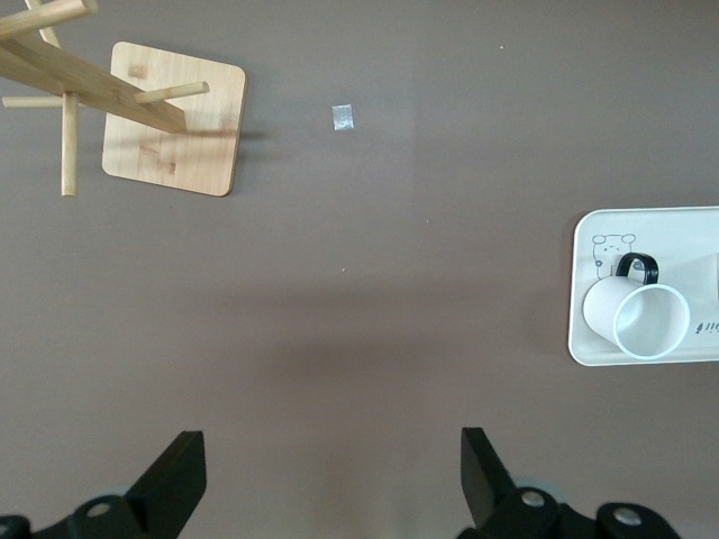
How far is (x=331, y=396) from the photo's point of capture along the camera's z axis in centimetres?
61.5

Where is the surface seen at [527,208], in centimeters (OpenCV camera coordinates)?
(21.8, -8.8, 57.6)

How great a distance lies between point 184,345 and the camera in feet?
1.956

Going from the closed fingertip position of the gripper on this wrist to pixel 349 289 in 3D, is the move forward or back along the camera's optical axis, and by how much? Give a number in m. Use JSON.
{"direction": "forward", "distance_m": 0.424}

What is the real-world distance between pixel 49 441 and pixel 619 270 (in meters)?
0.830

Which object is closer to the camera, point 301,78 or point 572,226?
point 301,78

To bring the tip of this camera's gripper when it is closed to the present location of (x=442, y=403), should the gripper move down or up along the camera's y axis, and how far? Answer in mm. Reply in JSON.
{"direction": "down", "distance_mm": 123}

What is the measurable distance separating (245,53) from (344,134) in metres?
0.155

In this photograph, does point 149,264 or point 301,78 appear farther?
point 149,264

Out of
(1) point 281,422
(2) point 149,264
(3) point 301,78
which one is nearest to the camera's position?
(3) point 301,78

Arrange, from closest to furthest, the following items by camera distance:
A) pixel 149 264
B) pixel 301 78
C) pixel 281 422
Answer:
pixel 301 78, pixel 149 264, pixel 281 422

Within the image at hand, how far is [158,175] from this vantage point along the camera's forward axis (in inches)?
21.61

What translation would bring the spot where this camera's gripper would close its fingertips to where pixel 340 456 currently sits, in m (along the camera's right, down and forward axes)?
(-0.022, 0.203, 0.468)

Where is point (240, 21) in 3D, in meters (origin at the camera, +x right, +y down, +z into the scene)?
(-0.149, -0.308, 0.527)

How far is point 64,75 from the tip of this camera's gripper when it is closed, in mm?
320

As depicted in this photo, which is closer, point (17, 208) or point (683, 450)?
point (17, 208)

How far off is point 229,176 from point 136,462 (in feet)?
1.420

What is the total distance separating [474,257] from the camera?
586 mm

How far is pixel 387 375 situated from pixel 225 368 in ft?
0.740

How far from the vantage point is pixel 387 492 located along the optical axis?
0.645 meters

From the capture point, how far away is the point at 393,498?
0.647m

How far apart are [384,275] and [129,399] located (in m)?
0.398

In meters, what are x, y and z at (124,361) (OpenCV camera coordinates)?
(-0.330, 0.120, 0.598)

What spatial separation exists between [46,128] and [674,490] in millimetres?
1017

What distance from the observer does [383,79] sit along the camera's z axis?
54.3cm

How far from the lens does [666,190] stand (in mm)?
577

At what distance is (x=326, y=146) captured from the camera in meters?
0.555
